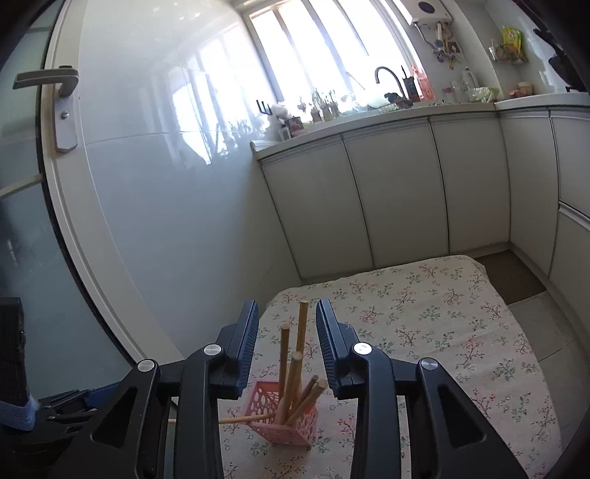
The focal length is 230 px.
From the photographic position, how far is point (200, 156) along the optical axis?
65.2 cm

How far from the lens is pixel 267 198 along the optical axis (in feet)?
3.411

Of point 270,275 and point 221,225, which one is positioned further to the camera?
point 270,275

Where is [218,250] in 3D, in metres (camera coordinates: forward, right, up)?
(0.678, -0.214, -0.006)

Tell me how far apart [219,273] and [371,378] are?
2.123 ft

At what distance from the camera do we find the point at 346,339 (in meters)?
0.089

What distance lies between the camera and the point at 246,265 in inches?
31.66

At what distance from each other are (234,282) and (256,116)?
2.944ft

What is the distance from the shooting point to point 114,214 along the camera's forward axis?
14.54 inches

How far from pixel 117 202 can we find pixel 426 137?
3.538 feet

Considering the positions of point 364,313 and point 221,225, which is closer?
point 364,313

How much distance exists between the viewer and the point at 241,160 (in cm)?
87.8

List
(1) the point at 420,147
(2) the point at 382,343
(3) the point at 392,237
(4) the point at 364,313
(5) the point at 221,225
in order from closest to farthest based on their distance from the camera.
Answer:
(2) the point at 382,343
(4) the point at 364,313
(5) the point at 221,225
(1) the point at 420,147
(3) the point at 392,237

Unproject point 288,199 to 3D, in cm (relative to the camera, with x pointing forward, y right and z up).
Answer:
(105.8, 0.2, 23.2)

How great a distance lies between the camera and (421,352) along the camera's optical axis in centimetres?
32.6

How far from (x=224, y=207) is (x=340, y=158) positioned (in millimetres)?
531

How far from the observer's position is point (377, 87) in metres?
0.998
